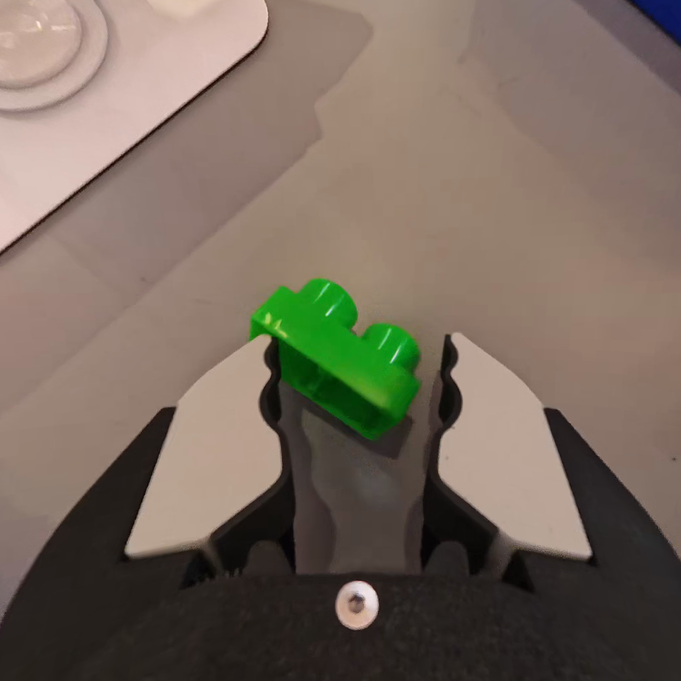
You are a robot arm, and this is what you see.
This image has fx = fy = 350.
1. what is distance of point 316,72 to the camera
about 8.1 in
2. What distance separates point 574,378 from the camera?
about 6.2 in
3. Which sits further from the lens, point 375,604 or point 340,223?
point 340,223
